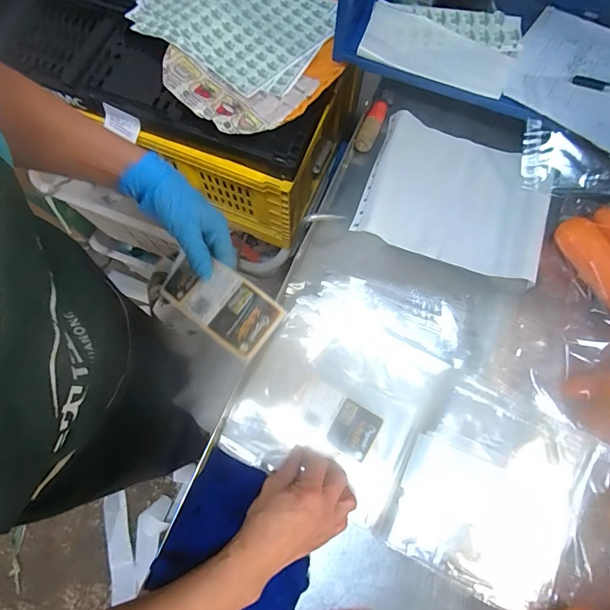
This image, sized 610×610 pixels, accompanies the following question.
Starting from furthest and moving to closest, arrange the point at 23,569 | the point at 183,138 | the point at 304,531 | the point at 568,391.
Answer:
the point at 23,569
the point at 183,138
the point at 568,391
the point at 304,531

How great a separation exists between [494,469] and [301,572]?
232 millimetres

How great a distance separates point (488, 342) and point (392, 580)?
29.2cm

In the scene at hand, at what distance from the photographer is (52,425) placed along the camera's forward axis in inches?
12.34

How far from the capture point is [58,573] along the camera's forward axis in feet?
3.613

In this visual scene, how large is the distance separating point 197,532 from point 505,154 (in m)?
0.642

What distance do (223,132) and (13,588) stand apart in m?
1.293

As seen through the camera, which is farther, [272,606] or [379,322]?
[379,322]

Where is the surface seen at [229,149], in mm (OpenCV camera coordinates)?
(-116, -238, 630)

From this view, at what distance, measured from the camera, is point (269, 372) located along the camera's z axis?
19.45 inches

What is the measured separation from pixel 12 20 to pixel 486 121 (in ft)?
2.551

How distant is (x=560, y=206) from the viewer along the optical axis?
0.570 m

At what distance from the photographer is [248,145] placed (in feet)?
2.011

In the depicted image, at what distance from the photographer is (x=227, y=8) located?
2.204 feet

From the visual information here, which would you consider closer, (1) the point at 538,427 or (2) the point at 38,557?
(1) the point at 538,427

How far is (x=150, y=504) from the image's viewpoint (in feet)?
3.838

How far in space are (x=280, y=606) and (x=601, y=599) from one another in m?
0.338

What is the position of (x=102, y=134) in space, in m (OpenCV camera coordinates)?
(-0.202, -0.170, 0.411)

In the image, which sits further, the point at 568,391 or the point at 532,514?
the point at 568,391

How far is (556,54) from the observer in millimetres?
604

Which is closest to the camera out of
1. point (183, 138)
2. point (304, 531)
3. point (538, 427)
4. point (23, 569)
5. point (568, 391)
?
point (304, 531)

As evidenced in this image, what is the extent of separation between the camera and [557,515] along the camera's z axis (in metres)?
0.440

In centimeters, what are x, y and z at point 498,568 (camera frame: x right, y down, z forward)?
(19.6, 26.7, 41.6)
